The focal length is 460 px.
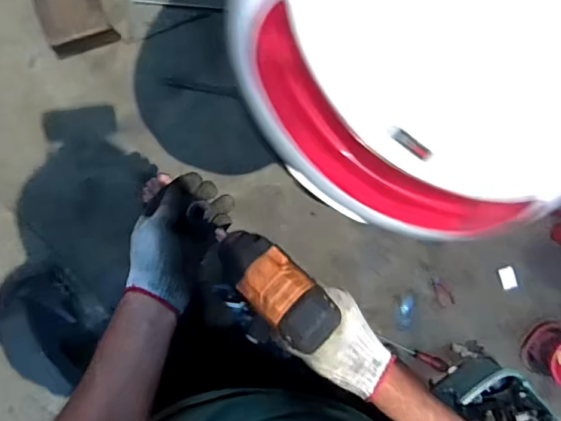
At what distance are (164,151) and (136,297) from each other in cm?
96.9

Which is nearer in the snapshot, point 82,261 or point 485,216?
point 485,216

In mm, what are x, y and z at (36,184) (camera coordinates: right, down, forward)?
(-668, -70, 1225)

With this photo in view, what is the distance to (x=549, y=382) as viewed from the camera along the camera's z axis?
5.416 ft

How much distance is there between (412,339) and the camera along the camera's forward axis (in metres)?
1.522

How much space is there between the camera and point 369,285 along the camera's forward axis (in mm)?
1439

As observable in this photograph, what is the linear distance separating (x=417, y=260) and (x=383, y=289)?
13.9cm

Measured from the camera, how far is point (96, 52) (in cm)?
122.4

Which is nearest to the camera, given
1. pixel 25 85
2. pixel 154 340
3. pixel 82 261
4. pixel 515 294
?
pixel 154 340

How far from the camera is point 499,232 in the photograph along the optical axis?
155.9 cm

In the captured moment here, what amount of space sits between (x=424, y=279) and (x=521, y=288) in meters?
0.340

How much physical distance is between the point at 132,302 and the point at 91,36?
972mm

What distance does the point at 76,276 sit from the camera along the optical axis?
1314 millimetres

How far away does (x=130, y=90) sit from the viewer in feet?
4.200

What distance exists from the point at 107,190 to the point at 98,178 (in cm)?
4.5

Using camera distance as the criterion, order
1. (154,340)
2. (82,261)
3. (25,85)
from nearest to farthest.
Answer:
(154,340) < (25,85) < (82,261)

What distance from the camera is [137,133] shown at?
1.306 meters

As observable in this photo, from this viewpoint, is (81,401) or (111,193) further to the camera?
(111,193)

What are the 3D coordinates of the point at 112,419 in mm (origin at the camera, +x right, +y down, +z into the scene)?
(-142, 174, 392)

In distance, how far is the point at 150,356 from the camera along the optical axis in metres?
0.429

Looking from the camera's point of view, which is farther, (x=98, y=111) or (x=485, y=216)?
(x=98, y=111)

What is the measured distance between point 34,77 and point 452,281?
1369 mm

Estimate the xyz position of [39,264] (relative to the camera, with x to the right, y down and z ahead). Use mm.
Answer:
(-667, 148, 1253)
